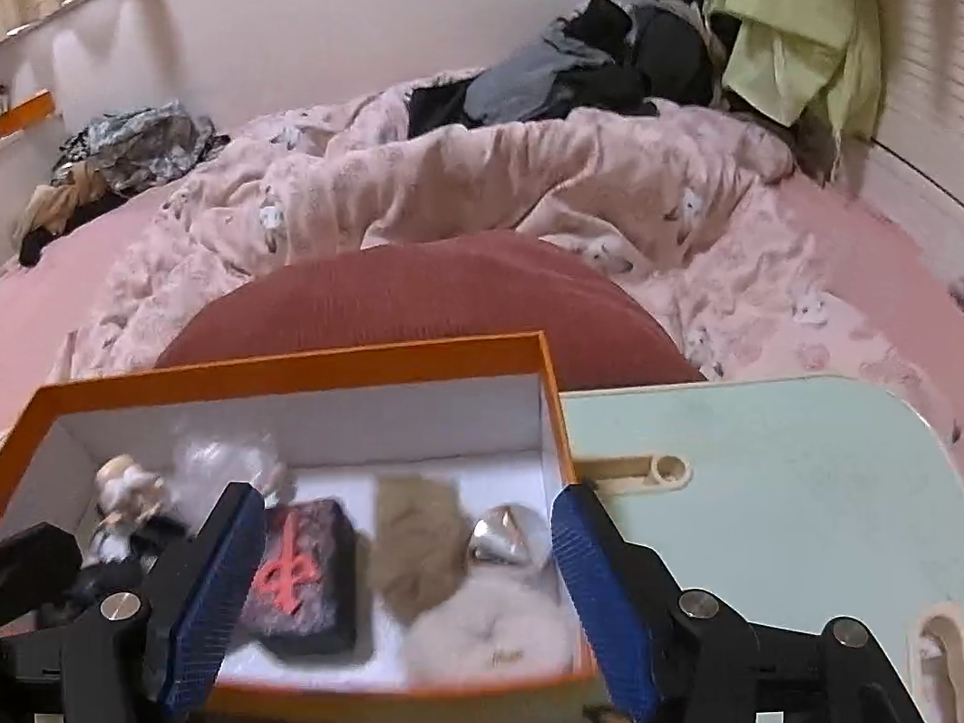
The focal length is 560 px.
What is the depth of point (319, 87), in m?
1.256
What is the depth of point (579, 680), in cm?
10.8
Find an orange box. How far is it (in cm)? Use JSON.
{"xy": [465, 409], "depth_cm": 22.5}
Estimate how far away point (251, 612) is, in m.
0.177
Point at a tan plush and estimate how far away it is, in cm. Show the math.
Pixel: (420, 532)
Endpoints: (372, 546), (466, 556)
Span in the image = sqrt((466 - 372)^2 + (556 - 546)^2) = 95 px
True span: about 3.2 cm
Depth = focal length * true span / span in the image = 560 * 3.2 / 95 = 18.9 cm
